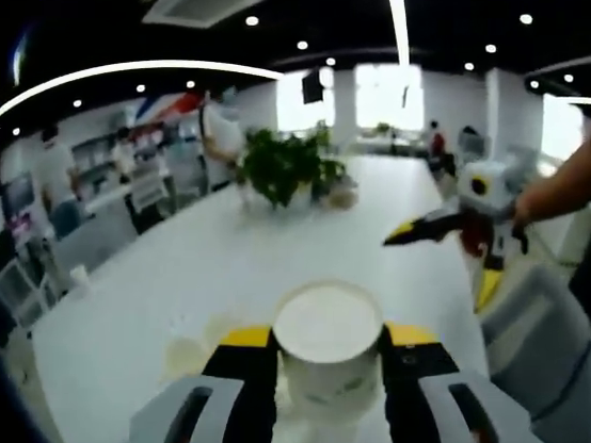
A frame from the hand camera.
Q: Tell me how far it is between pixel <450, 136> and pixel <193, 118>. Use feet. Leave out the unit.
A: 18.5
Q: At what distance from the camera does pixel <450, 136> appear (feet)? Leave out the unit.
A: 12.3
Q: how about pixel <210, 118>, is it farther than 6.8 feet from the camera
Return a boolean.
A: false
Q: Camera distance of pixel <435, 286> (feet)? Leave out the unit.
A: 1.4
Q: Where along the depth axis is pixel <193, 118>, counting from the camera (feet)? Leave out the unit.
A: 14.5
Q: Estimate depth: pixel <392, 173>. Use feet. Leave out the unit.
A: 4.3
